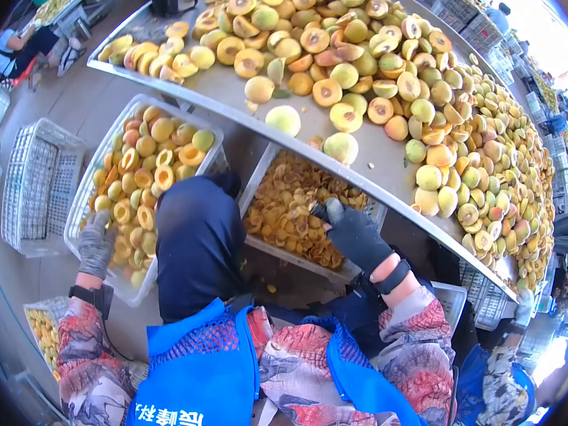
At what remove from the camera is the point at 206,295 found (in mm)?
328

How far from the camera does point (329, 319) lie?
31.6 centimetres

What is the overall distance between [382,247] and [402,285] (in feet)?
0.23

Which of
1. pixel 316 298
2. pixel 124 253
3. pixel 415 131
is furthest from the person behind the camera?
pixel 316 298

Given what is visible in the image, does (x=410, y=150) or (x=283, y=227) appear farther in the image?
(x=283, y=227)

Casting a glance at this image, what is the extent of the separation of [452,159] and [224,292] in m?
0.55

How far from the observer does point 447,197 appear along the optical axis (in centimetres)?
37.1

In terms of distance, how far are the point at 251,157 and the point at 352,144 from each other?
0.48 metres

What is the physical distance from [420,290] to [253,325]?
0.25 m

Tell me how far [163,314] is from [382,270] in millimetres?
405

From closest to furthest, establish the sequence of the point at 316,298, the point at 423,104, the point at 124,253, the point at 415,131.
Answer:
the point at 423,104 → the point at 415,131 → the point at 124,253 → the point at 316,298

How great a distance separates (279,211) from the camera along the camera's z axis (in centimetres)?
54.3

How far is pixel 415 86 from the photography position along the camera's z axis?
35.1 centimetres

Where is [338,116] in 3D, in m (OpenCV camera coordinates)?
(0.102, -0.181, 0.373)

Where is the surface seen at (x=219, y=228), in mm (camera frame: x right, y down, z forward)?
(-99, 25, 329)

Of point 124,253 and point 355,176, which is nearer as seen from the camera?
point 355,176

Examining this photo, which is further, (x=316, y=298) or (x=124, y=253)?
(x=316, y=298)

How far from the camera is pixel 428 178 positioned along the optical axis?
0.39 metres

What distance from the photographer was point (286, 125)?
1.203 ft

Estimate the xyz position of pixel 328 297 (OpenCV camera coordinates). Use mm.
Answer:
(164, 315, 758)

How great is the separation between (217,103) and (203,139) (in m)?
0.18

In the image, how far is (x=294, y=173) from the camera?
61.4 cm

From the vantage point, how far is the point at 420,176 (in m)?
0.40
